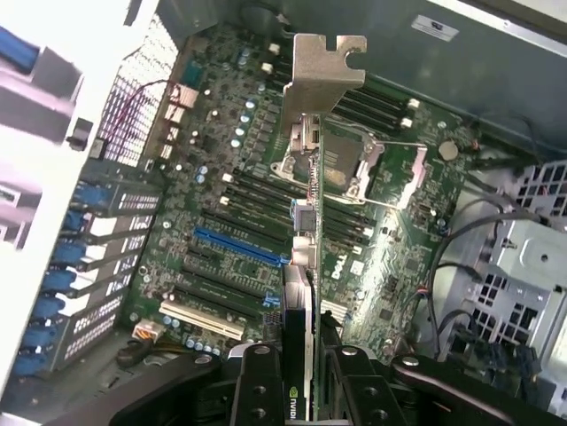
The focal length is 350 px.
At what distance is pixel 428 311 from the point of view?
0.369 meters

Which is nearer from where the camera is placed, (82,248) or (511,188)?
(82,248)

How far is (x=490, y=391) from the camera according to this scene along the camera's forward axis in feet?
0.277

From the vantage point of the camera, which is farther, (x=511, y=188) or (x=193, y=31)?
(x=511, y=188)

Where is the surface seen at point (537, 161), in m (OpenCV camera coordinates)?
(0.265, -0.057, 0.359)

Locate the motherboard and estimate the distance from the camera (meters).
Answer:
(222, 177), 0.351 meters

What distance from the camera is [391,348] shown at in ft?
1.189

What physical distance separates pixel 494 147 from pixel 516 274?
15.9cm

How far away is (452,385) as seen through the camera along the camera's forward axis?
0.287 ft

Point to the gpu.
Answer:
(303, 267)

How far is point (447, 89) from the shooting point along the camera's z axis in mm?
322

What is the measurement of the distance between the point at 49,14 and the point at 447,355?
0.529 m

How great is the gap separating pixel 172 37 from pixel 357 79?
23.6cm

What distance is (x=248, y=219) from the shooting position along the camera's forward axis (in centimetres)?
35.5

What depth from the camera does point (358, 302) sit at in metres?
0.360

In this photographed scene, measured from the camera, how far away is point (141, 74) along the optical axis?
0.852ft

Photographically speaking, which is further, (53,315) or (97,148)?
(53,315)

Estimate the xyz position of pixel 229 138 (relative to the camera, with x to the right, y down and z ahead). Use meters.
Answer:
(-0.054, -0.080, 0.353)

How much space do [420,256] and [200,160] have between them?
0.246m
